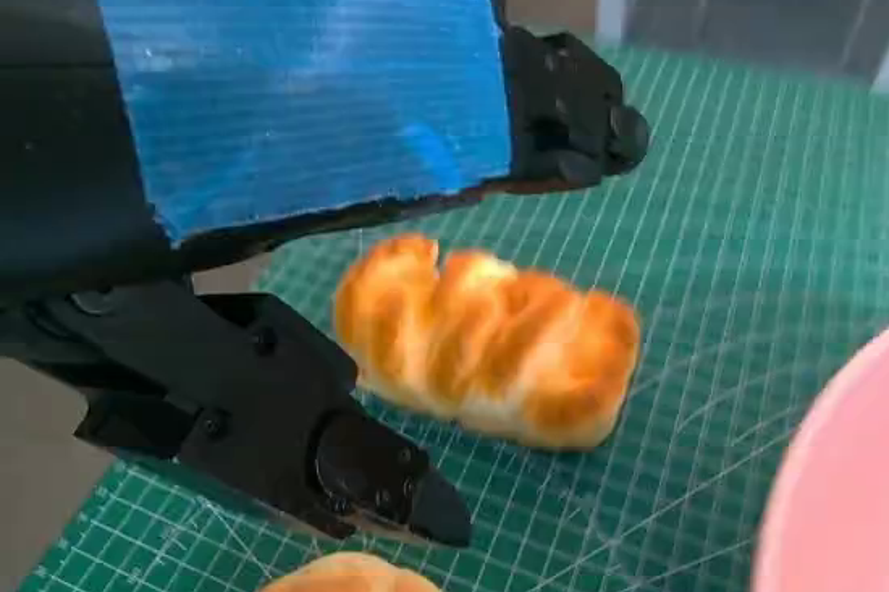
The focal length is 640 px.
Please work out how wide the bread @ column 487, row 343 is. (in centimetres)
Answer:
roughly 5.9 cm
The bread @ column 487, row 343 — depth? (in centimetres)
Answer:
roughly 21.3 cm
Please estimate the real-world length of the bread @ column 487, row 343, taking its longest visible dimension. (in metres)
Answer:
roughly 0.109 m
